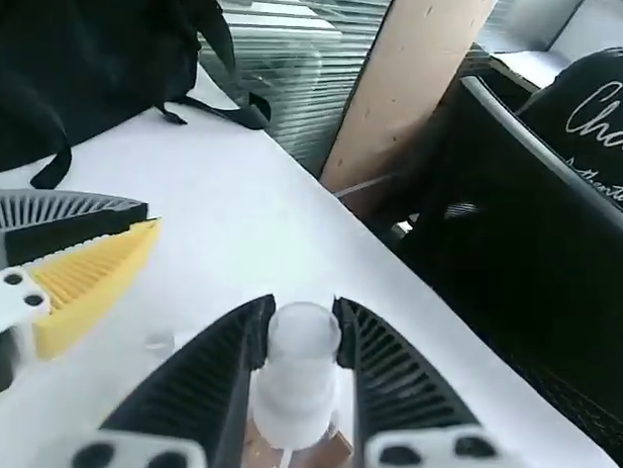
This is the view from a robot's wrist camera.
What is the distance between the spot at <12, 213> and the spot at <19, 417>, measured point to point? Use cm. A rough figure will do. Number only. 20
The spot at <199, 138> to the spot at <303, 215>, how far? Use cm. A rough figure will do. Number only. 17
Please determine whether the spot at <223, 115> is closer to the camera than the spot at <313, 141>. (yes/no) Yes
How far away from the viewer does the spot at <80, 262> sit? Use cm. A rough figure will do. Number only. 18
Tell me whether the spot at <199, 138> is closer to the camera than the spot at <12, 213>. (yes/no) No
